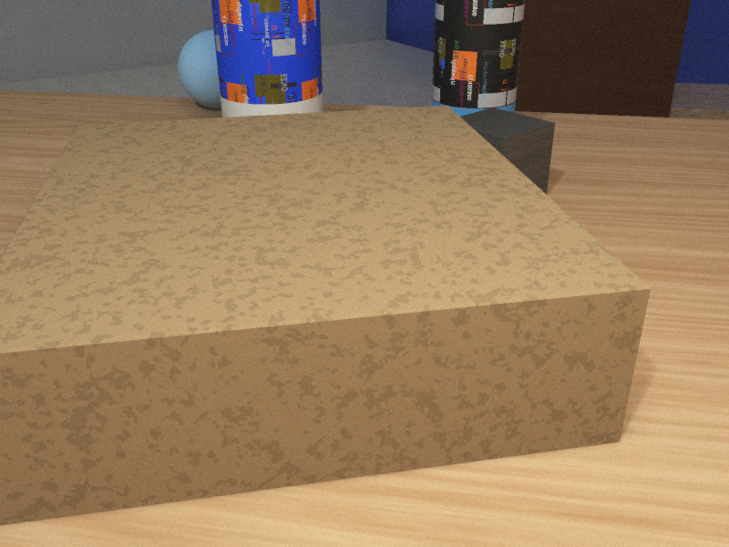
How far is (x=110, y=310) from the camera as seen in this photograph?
21.5 centimetres

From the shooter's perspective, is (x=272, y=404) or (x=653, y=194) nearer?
(x=272, y=404)

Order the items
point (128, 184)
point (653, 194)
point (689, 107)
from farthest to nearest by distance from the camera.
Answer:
1. point (689, 107)
2. point (653, 194)
3. point (128, 184)

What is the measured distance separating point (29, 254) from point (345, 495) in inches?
5.27

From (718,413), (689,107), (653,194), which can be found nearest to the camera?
(718,413)

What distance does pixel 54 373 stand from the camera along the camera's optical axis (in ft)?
0.664

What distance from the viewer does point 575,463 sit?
247mm

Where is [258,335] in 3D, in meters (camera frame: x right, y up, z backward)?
(-0.030, -0.018, -0.209)

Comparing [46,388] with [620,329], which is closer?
[46,388]

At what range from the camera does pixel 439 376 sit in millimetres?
227

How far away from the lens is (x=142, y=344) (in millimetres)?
203

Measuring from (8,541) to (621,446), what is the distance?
0.657 ft

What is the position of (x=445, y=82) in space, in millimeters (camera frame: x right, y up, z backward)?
(56, 131, -502)

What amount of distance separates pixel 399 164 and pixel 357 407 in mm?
138

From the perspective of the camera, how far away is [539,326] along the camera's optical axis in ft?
0.741

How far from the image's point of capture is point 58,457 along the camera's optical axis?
0.215m

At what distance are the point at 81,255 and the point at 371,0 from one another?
457.5cm

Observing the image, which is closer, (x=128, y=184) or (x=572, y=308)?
(x=572, y=308)

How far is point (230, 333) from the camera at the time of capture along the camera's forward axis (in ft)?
0.678

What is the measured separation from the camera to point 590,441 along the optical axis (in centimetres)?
25.3

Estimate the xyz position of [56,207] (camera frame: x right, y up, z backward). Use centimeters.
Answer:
(-12.1, 2.6, -28.6)

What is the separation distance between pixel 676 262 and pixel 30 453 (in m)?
0.315
